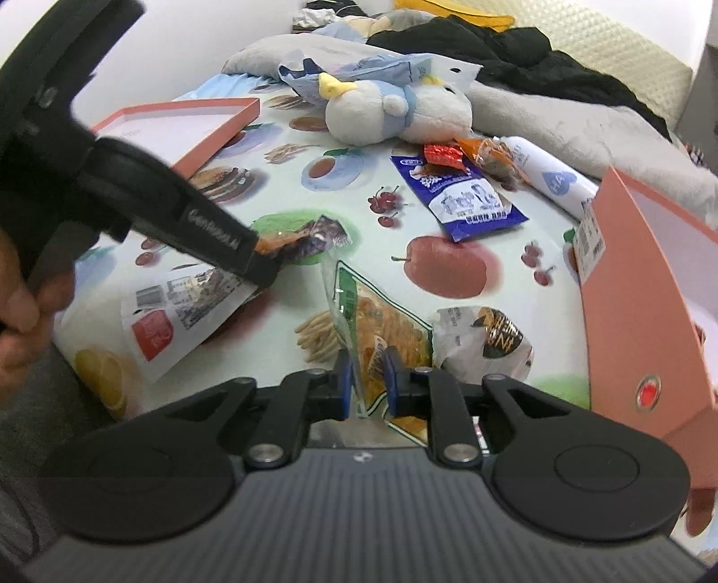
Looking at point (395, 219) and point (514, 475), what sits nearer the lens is point (514, 475).
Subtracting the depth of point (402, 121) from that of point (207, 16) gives 49.2 cm.
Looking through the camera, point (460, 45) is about 61.0 cm away.
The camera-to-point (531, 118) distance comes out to 49.4 cm.
